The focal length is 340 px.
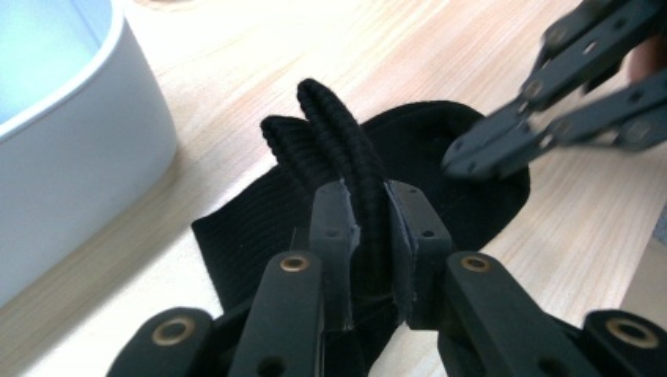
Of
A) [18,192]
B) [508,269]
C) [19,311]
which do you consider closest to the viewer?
[18,192]

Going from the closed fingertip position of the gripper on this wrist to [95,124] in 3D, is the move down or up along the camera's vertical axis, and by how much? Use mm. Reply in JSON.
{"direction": "up", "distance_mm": 27}

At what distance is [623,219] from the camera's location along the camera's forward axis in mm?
198

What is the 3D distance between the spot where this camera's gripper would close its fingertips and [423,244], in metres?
0.042

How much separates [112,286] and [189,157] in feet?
0.223

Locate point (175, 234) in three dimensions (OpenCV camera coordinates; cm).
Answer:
(-7.4, 2.1, 15.8)

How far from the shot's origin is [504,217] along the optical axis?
173mm

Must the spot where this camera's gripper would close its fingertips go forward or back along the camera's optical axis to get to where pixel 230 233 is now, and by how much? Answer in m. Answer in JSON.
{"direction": "forward", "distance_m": 0.034}

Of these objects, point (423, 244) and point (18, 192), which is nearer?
point (423, 244)

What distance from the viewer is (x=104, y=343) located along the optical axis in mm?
138

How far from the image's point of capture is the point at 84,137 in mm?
104

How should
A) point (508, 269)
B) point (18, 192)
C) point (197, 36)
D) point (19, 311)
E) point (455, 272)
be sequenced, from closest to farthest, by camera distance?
point (455, 272) → point (18, 192) → point (19, 311) → point (508, 269) → point (197, 36)

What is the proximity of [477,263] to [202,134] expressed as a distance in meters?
0.154

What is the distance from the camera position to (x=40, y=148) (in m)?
0.094

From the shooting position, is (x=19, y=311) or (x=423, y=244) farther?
(x=19, y=311)

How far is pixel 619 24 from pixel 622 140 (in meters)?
0.044

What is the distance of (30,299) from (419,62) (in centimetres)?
23.6

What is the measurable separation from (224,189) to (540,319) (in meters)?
0.147

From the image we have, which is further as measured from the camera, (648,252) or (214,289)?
(648,252)

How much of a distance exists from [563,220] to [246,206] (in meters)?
0.174

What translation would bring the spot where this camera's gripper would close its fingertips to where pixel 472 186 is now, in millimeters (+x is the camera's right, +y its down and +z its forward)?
(59, -9, 54)

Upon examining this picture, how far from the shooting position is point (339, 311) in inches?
2.85

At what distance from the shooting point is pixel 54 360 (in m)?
0.134

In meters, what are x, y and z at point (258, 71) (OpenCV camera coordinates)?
(-0.044, -0.069, 0.200)

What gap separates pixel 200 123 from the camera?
18.2 centimetres

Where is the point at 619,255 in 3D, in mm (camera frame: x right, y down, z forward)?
(159, 37, 188)

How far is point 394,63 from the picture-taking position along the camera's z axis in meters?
0.218
